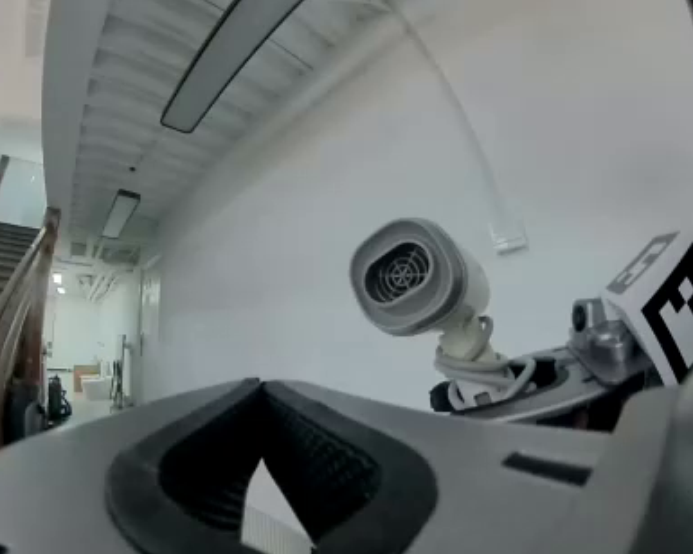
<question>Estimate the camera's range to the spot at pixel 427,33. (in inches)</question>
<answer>About 39.2 in.</answer>
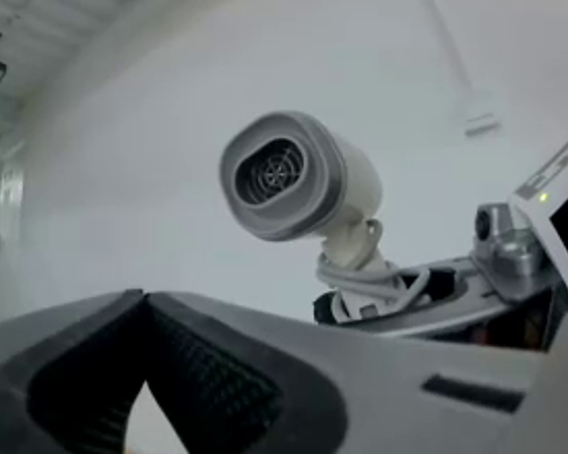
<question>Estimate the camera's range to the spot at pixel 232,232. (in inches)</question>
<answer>About 43.8 in.</answer>
